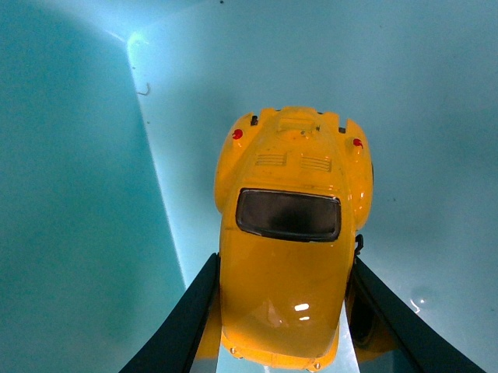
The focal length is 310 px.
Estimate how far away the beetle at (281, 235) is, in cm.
8.0
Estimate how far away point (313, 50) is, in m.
0.132
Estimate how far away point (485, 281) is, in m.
0.121
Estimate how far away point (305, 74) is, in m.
0.134
